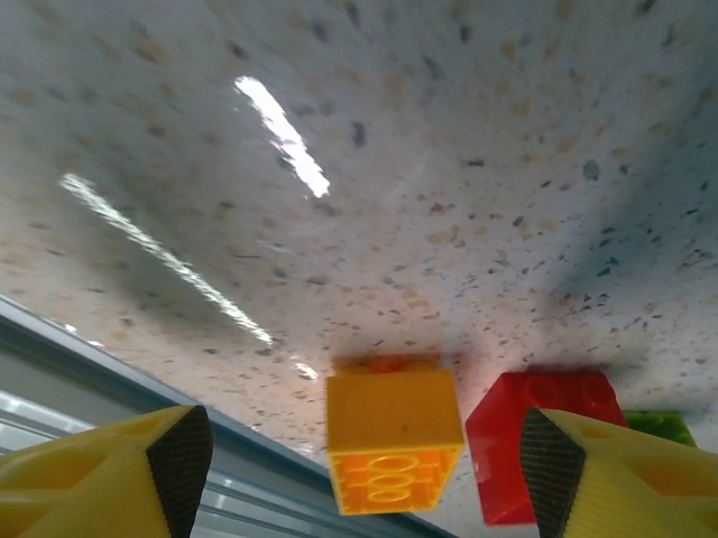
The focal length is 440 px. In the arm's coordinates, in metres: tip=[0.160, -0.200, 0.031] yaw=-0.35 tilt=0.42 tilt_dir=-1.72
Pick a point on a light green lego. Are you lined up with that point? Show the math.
Light green lego: at (662, 426)
Spot straight below the gripper: (357, 343)
Error right in the picture ~ 0.103 m
Error up in the picture ~ -0.056 m
Picture right, in the arm's axes = (cos(yaw), sin(yaw)) = (cos(-0.35), sin(-0.35)) = (0.939, -0.343)
Picture up, in the arm's axes = (-sin(yaw), cos(yaw)) = (0.343, 0.939)
Move = error right * picture right + error up * picture up = 0.103 * (0.939, -0.343) + (-0.056) * (0.343, 0.939) = (0.078, -0.088) m
New position = tip + move = (0.160, -0.200) + (0.078, -0.088) = (0.238, -0.288) m
Distance to move = sqrt(0.078**2 + (-0.088)**2) = 0.118 m
Lined up (within 0.02 m)? 0.118 >= 0.02, so no
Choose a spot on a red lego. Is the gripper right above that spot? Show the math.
Red lego: at (502, 446)
Spot straight below the gripper: (357, 343)
Error right in the picture ~ 0.039 m
Error up in the picture ~ -0.031 m
Picture right, in the arm's axes = (cos(yaw), sin(yaw)) = (cos(-0.35), sin(-0.35)) = (0.939, -0.343)
Picture up, in the arm's axes = (-sin(yaw), cos(yaw)) = (0.343, 0.939)
Move = error right * picture right + error up * picture up = 0.039 * (0.939, -0.343) + (-0.031) * (0.343, 0.939) = (0.026, -0.042) m
New position = tip + move = (0.160, -0.200) + (0.026, -0.042) = (0.186, -0.242) m
Distance to move = sqrt(0.026**2 + (-0.042)**2) = 0.049 m
Lined up (within 0.02 m)? 0.049 >= 0.02, so no
